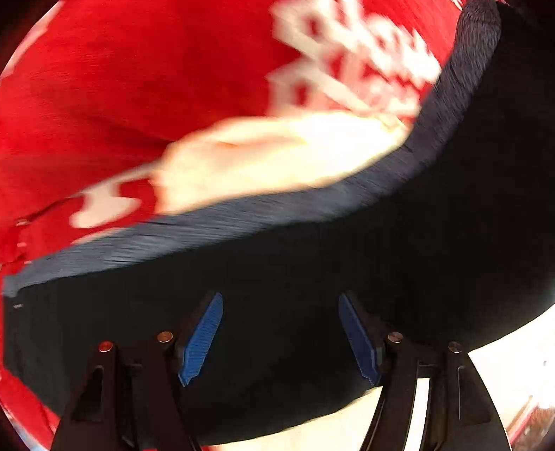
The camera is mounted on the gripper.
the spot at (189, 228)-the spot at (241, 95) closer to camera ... The spot at (241, 95)
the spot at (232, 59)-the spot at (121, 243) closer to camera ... The spot at (232, 59)
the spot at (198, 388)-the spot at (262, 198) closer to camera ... The spot at (198, 388)
